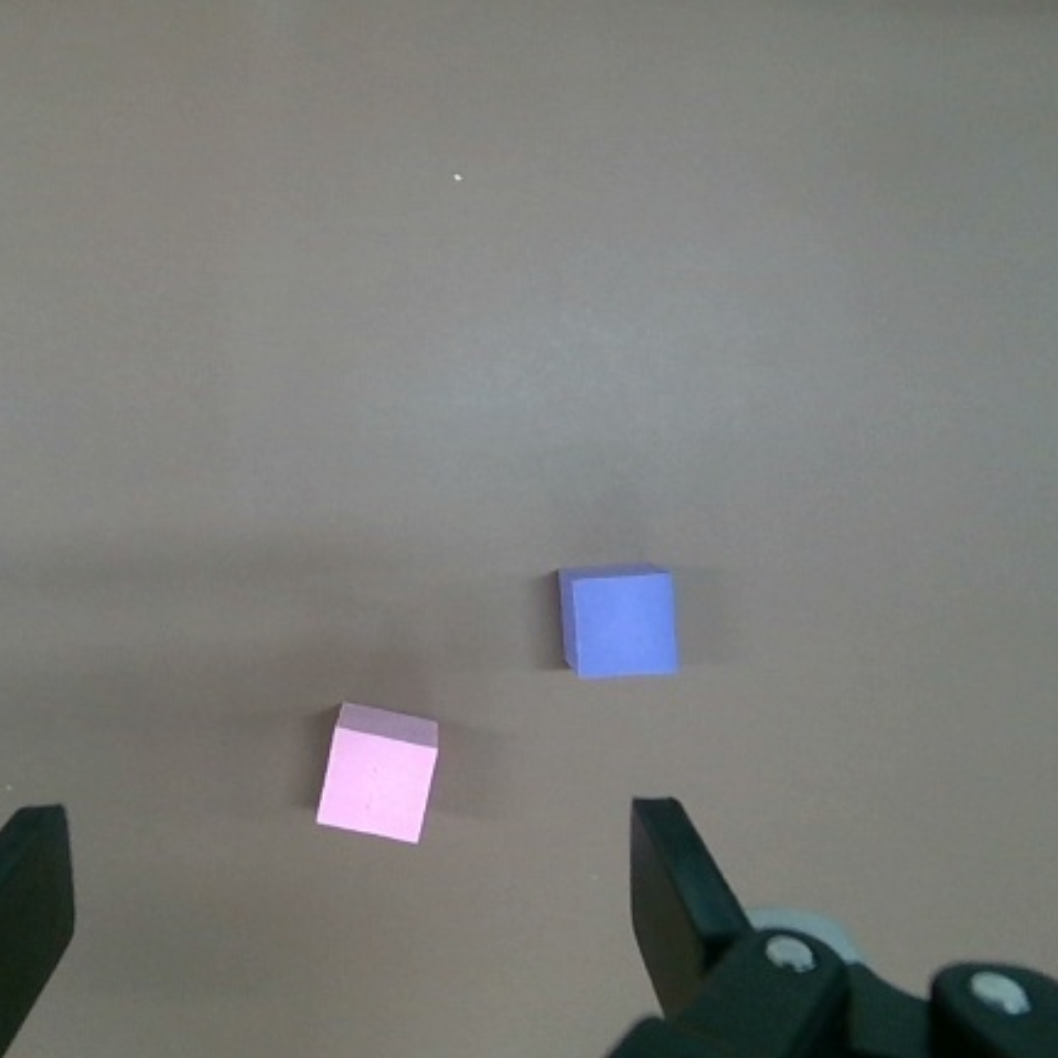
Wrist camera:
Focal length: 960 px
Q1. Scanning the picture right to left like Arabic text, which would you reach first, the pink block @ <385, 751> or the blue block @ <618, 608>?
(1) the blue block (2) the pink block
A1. 1

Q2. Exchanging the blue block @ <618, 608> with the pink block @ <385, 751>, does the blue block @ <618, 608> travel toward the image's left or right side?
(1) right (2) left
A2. 2

